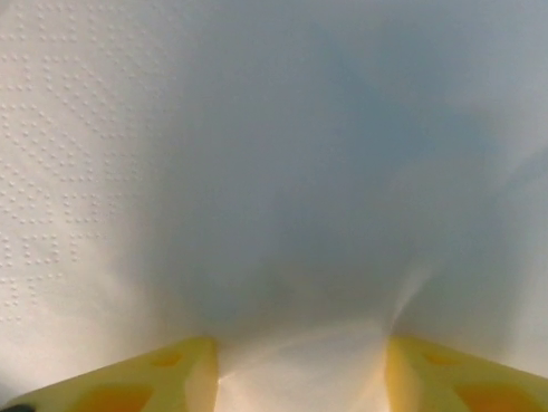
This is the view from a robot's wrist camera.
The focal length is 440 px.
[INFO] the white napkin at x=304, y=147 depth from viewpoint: 77 mm.
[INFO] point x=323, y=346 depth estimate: 92 mm.
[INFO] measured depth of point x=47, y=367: 95 mm.
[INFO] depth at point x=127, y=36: 72 mm.
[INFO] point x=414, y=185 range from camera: 81 mm.
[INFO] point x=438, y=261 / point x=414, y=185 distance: 17 mm.
